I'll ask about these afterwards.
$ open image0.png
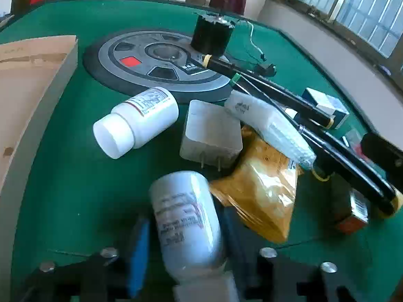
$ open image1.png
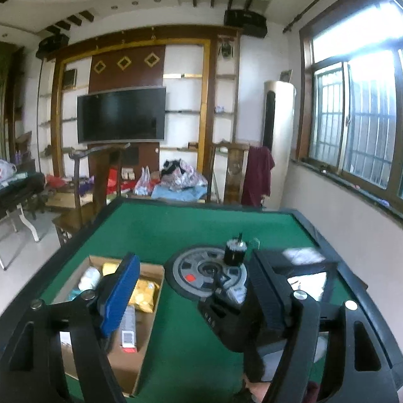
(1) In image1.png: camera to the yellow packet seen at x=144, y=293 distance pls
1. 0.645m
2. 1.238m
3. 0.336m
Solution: 3. 0.336m
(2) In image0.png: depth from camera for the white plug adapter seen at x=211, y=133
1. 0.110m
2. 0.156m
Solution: 2. 0.156m
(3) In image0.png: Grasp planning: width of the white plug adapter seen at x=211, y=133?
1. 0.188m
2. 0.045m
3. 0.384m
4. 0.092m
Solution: 2. 0.045m
